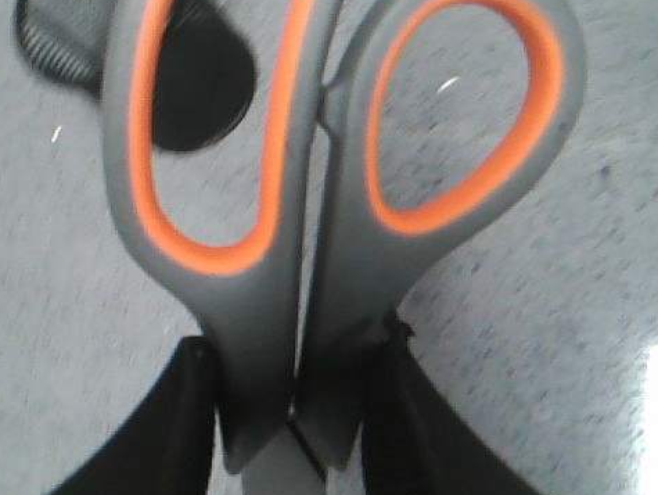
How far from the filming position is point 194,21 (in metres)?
0.310

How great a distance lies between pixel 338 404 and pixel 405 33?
0.061m

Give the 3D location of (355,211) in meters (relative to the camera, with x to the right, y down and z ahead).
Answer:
(0.004, -0.005, 0.098)

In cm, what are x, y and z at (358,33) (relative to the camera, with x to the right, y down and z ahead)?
(0.4, -3.0, 9.4)

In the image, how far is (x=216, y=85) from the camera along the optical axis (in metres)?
0.346

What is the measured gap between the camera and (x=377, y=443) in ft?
0.337

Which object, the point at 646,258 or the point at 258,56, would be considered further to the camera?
the point at 258,56

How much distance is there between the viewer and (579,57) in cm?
9.7

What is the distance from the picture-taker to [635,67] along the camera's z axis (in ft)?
1.043

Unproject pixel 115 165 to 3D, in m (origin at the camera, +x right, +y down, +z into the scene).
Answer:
(-0.029, -0.011, 0.091)

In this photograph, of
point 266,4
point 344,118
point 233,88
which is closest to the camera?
point 344,118

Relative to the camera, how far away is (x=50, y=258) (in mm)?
380

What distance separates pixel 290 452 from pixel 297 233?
47 mm

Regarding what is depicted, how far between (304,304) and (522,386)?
0.187m

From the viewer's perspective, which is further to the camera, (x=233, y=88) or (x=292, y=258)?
(x=233, y=88)

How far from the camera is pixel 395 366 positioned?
104 millimetres

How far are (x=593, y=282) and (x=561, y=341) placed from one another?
29 millimetres

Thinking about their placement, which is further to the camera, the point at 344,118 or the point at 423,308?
the point at 423,308

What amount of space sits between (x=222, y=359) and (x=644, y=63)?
0.284 meters

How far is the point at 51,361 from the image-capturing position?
36.5 centimetres

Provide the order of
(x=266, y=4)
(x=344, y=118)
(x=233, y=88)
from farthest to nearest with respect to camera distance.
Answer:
(x=266, y=4) > (x=233, y=88) > (x=344, y=118)

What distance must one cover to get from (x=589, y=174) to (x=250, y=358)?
248 mm

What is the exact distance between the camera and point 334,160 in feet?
0.317
